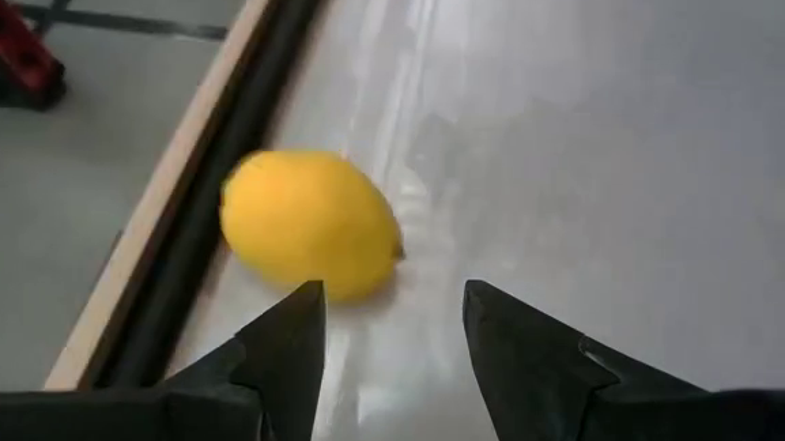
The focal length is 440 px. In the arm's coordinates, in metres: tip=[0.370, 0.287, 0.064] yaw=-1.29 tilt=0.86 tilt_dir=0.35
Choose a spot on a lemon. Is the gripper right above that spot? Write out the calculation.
Lemon: pixel (310, 225)
Going straight down, the gripper lands at: (395, 357)
Offset right in the image ≈ -0.025 m
Offset up in the image ≈ 0.031 m
Image right, in the arm's axes = (cos(yaw), sin(yaw)) = (cos(-1.29), sin(-1.29)) = (0.277, -0.961)
Image up, in the arm's axes = (-sin(yaw), cos(yaw)) = (0.961, 0.277)
Move = offset right * image right + offset up * image up = -0.025 * (0.277, -0.961) + 0.031 * (0.961, 0.277) = (0.023, 0.033) m
Goal = tip + move = (0.370, 0.287) + (0.023, 0.033) = (0.393, 0.320) m
Distance to move = sqrt(0.023^2 + 0.033^2) = 0.040 m
Lined up (within 0.02 m)? 0.040 >= 0.02, so no
